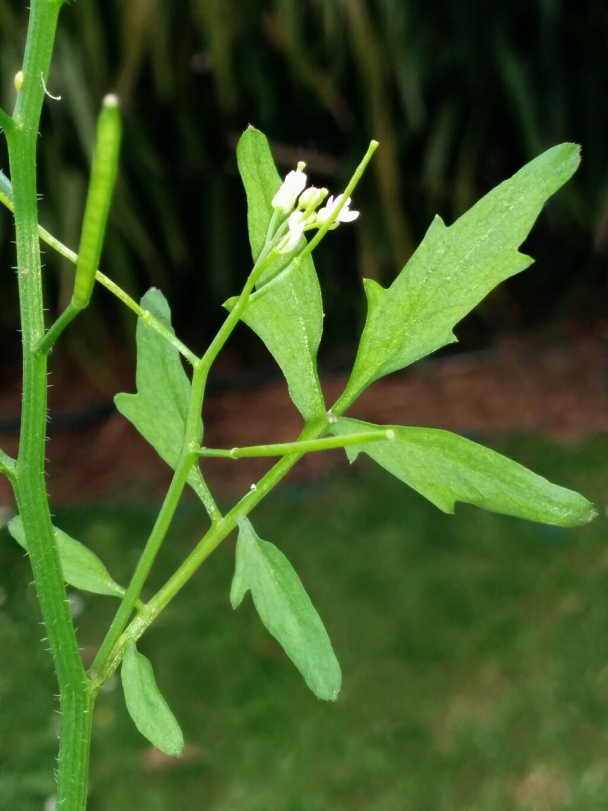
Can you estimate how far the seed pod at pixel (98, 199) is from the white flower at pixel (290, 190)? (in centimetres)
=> 2.1 centimetres
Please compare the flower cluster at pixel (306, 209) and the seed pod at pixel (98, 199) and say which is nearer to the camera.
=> the seed pod
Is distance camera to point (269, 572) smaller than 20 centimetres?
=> yes
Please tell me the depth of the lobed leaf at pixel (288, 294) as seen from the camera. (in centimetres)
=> 9.8 centimetres
